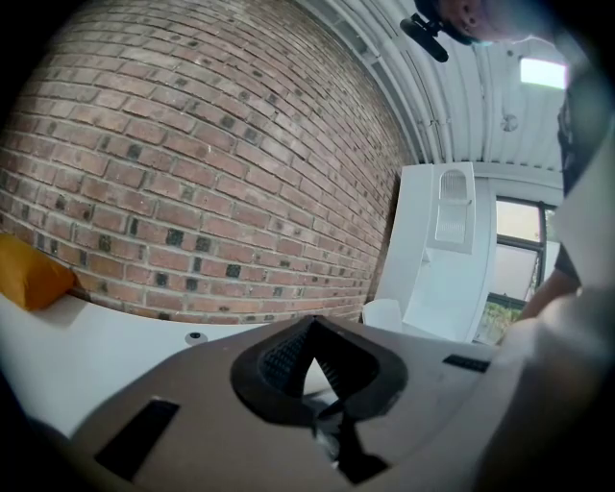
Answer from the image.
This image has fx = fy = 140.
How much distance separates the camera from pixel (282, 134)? Approximately 42.0 centimeters.
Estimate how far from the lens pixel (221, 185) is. Approximately 34.4 centimeters.
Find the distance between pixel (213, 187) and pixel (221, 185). Approximately 2.2 centimeters.
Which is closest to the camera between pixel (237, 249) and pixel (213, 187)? Pixel (213, 187).
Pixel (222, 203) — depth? Approximately 35.5 centimeters.
